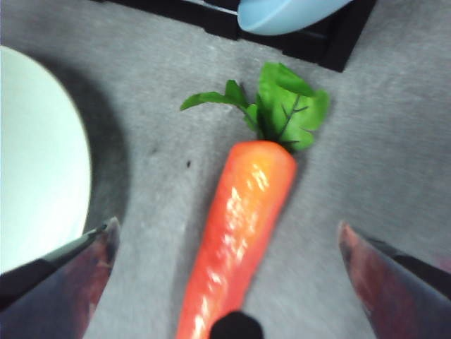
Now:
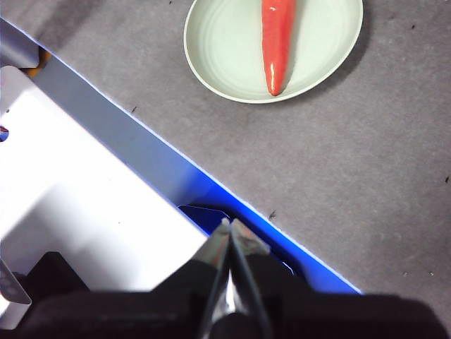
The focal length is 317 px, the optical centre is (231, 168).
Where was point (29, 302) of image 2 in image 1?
out of view
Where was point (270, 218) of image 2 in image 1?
out of view
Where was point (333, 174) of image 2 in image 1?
out of view
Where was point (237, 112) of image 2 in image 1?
out of view
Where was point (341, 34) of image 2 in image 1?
[71, 202]
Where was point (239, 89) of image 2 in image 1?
out of view
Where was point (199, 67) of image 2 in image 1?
out of view
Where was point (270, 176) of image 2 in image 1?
out of view
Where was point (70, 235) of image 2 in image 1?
out of view
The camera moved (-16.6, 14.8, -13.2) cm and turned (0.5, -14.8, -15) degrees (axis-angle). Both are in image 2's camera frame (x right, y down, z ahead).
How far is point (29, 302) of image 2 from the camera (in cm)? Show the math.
Same point in image 1: out of view, so can't triangulate
Depth ≈ 32.3 cm
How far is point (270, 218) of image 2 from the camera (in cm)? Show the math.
Same point in image 1: out of view, so can't triangulate
Depth ≈ 32.4 cm
